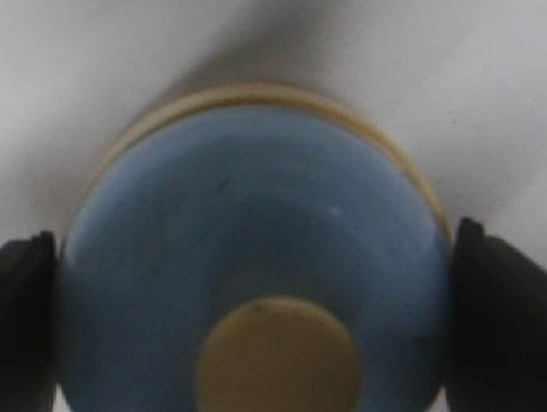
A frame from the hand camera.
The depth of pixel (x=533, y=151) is 6.4 inches.
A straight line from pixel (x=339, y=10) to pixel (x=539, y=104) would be 1.8 inches long.
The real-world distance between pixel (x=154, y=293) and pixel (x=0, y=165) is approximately 2.5 inches.
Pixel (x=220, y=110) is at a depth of 4.3 inches.
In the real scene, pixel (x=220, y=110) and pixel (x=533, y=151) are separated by 3.2 inches, point to point.
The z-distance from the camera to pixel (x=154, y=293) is 3.9 inches.
